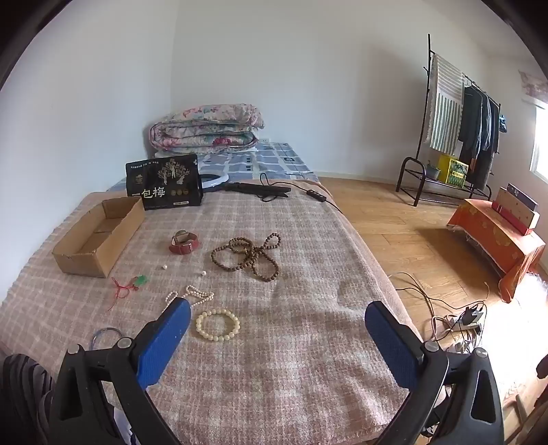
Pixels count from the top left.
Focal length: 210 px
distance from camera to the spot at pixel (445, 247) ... 1.04 meters
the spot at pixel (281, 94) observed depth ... 1.44 meters
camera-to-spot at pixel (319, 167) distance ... 1.85 meters
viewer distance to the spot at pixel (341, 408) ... 0.18 meters
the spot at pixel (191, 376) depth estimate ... 0.21 meters
